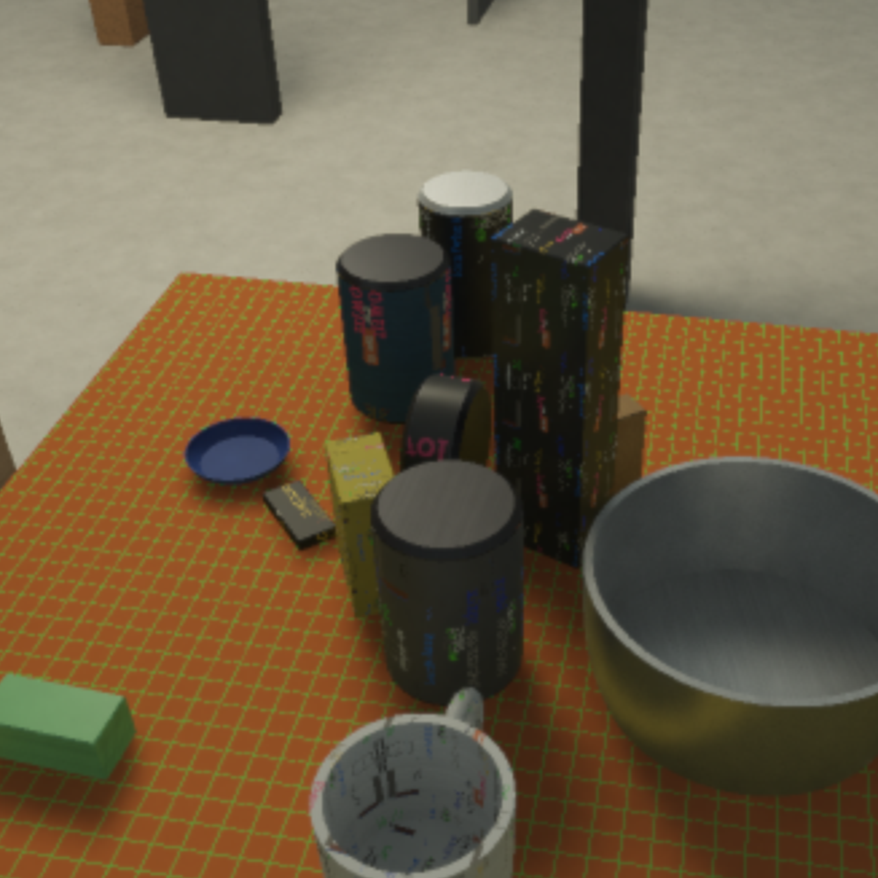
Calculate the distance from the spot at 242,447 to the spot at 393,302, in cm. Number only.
14.3
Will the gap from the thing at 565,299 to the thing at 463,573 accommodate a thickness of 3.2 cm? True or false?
true
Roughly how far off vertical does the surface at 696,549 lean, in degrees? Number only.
12
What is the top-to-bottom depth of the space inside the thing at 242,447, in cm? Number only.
1.0
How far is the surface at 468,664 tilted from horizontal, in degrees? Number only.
90
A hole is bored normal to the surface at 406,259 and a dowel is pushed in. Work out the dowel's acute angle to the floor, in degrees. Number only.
90
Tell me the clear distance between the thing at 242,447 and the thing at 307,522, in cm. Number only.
1.4
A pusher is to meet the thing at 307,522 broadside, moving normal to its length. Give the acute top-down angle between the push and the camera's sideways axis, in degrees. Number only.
28
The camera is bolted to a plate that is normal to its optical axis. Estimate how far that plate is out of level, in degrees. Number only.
53
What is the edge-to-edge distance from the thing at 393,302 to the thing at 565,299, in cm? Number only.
10.8
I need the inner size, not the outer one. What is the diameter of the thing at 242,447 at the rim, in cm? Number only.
6.6
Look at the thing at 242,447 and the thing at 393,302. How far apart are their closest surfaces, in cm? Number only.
5.6
